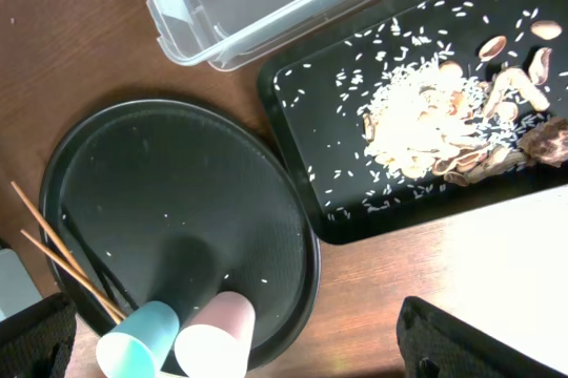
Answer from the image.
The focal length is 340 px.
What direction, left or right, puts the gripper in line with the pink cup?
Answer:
left
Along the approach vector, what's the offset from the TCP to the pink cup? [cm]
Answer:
17.0 centimeters
